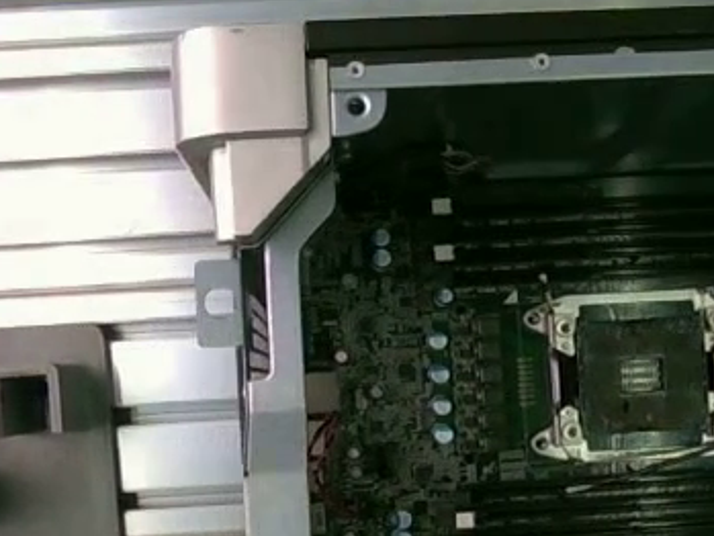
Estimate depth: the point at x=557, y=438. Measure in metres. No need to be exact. 0.36 metres
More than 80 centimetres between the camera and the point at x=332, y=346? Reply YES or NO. NO
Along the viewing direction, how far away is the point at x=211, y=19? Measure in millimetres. 398 millimetres
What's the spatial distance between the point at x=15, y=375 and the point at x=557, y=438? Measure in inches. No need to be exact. 9 inches
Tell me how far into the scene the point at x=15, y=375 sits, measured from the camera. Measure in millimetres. 331 millimetres
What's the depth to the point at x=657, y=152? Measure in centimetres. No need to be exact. 34 centimetres
